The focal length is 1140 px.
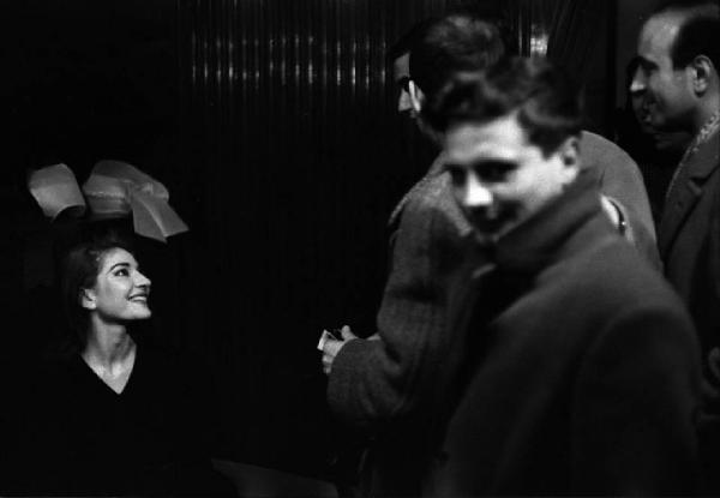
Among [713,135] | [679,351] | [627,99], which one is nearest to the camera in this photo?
[679,351]

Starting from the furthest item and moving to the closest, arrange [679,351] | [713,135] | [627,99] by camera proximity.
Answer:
[627,99]
[713,135]
[679,351]

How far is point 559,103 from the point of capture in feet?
6.91

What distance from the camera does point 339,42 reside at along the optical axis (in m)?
4.67

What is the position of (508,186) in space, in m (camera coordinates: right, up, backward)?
(0.28, 0.12, -2.12)

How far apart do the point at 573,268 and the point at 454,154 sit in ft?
1.05

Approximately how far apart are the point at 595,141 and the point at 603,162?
9 cm

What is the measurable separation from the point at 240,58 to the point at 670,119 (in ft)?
7.28

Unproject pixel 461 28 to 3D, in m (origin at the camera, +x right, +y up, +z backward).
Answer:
(0.25, 0.55, -2.82)

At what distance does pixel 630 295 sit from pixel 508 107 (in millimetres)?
417

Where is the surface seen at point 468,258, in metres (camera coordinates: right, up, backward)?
(0.22, -0.02, -2.34)

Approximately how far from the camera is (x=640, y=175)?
3.00 m

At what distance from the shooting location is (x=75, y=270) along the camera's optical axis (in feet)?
14.0

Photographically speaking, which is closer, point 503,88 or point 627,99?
point 503,88

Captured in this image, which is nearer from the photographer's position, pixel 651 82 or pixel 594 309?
pixel 594 309

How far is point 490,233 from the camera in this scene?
218cm

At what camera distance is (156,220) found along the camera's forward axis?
4484mm

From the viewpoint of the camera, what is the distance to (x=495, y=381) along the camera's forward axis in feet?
7.07

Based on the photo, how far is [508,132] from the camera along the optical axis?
211 cm

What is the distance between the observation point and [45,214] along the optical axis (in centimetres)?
444

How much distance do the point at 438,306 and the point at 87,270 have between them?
2099mm

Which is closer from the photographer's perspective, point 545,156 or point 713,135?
point 545,156

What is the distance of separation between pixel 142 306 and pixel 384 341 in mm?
1923
